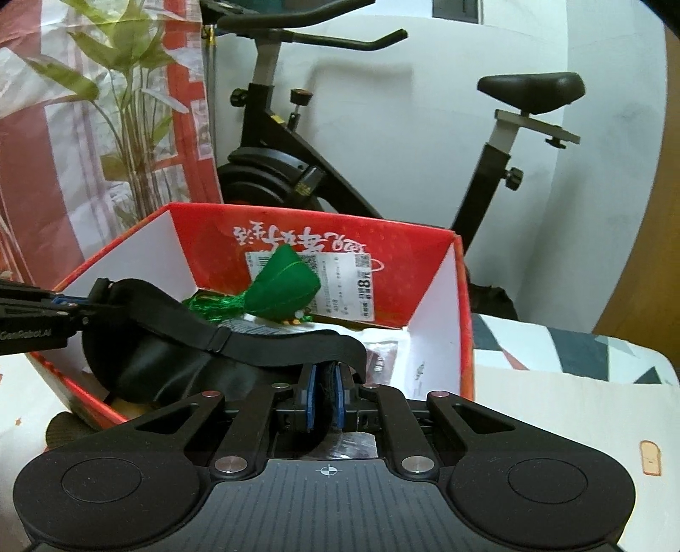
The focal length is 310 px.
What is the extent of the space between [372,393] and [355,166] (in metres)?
0.982

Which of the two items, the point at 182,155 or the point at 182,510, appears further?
the point at 182,155

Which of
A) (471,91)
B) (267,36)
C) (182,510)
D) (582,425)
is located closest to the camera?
(182,510)

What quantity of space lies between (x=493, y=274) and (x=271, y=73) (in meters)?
0.944

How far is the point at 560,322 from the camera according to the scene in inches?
23.65

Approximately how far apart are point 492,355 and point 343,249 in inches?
7.79

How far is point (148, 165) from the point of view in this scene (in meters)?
0.519

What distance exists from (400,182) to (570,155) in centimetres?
54.5

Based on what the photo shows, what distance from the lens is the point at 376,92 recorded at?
0.803 metres

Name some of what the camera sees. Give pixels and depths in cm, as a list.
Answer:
- barcode label [340,282]: 30.2 cm

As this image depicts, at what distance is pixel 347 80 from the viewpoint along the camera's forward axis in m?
0.809

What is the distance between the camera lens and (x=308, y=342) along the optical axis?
166mm

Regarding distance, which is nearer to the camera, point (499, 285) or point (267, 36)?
point (267, 36)

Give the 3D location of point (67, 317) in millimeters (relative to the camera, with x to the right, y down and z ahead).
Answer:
(-154, 13, 144)

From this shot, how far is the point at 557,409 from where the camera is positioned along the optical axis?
23.6 cm

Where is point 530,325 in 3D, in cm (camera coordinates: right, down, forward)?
(26.2, 3.7, 34.4)

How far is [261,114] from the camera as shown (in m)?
0.689

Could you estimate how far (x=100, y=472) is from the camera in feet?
0.144
